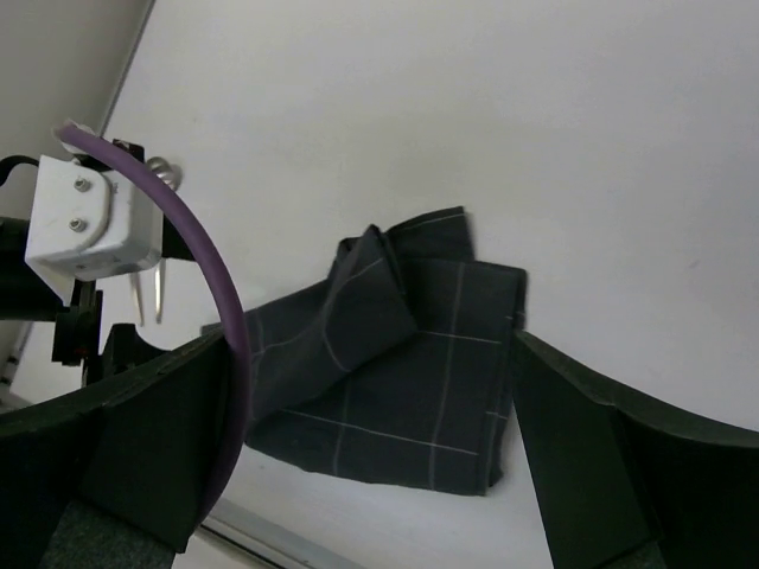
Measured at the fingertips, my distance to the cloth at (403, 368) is 12 inches.
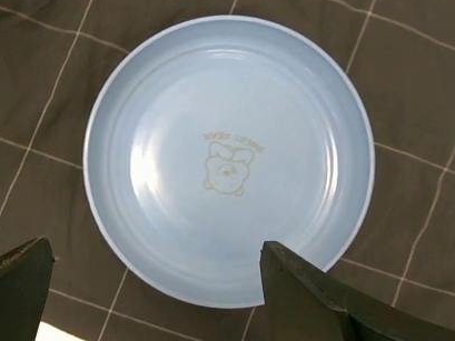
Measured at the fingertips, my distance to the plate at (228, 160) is 7 inches.
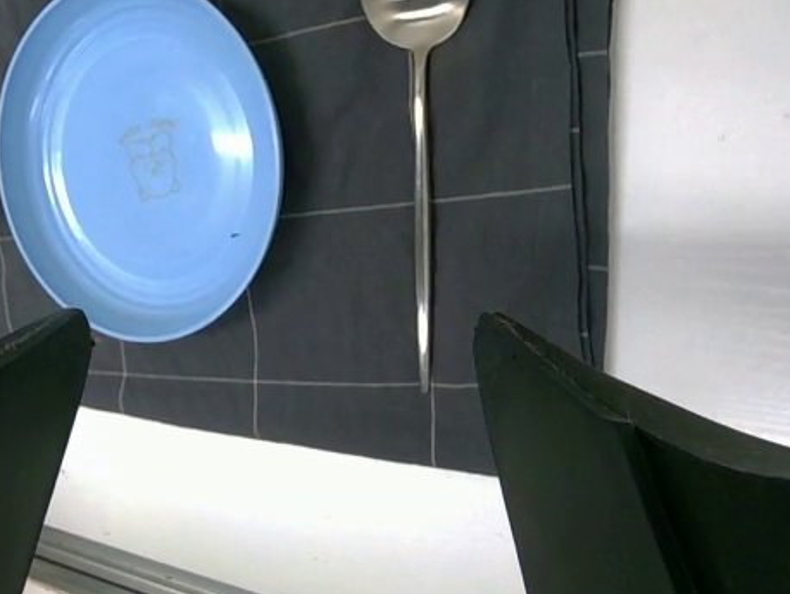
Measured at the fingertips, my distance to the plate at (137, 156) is 11 inches.
